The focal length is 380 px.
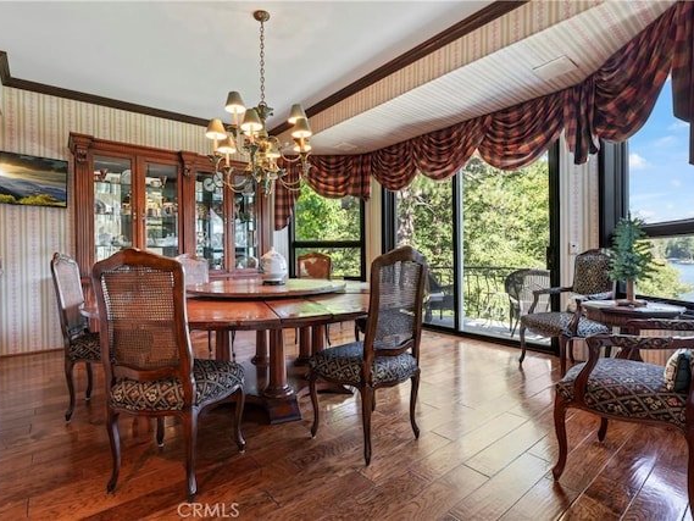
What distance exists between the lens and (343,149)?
4.67 metres

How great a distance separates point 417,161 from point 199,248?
8.77 feet

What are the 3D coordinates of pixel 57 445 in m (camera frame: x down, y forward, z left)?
(0.95, 1.87, 1.48)

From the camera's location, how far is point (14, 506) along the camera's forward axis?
142cm

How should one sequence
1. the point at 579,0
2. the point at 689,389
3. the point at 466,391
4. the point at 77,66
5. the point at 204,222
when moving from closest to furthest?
the point at 689,389 < the point at 579,0 < the point at 466,391 < the point at 77,66 < the point at 204,222

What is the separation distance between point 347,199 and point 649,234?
3.34m

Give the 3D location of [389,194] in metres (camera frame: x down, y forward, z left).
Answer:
(-0.86, 4.95, -0.56)

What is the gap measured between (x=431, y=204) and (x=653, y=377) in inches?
125

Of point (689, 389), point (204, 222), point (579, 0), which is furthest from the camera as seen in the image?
point (204, 222)

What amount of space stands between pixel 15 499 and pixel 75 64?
323 cm

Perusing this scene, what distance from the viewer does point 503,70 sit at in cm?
272

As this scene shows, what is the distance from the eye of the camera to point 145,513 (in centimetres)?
141

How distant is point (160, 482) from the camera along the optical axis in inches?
63.1

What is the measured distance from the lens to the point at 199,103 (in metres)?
4.01

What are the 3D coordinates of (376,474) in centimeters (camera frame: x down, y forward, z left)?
(95, 168, -13)

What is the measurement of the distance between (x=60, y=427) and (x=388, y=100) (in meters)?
3.29

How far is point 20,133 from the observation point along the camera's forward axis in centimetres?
344

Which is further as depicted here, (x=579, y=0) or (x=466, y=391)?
(x=466, y=391)

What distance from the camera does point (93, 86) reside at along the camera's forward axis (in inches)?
139

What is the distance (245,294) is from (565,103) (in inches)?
110

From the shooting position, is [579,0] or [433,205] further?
[433,205]

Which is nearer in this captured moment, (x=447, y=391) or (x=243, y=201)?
(x=447, y=391)

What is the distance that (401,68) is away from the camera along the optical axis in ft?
10.3
